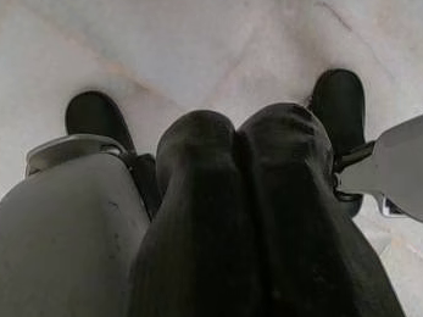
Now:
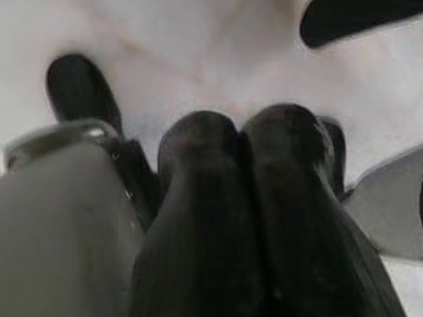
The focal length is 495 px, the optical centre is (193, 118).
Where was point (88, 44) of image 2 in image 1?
[98, 84]
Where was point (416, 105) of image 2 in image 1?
out of view
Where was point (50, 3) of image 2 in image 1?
[58, 44]
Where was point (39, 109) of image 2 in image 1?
hidden
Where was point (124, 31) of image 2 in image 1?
[133, 70]
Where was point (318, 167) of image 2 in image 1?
on the gripper
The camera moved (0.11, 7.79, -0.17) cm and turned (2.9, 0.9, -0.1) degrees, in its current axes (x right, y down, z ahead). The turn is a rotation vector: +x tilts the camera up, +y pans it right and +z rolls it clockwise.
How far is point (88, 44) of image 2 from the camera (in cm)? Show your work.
In image 1: (98, 84)
Lens distortion: small
Without the rotation = (98, 84) rotated by (-2.9, -0.9, 0.1) degrees = (90, 109)
Parallax in y = 109 - 44 = 65 px
Pixels from centre = 109 - 118 = -9 px
Depth = (focal length * move down - pixels from centre * move ahead) / parallax = (495 * 7.79 - (-9) * (-0.17)) / 65 = (3856.05 - 1.53) / 65 = 3854.52 / 65 = 59.3 cm
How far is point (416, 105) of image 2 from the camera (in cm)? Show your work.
In image 1: out of view, so can't triangulate
Estimated depth: about 67.8 cm
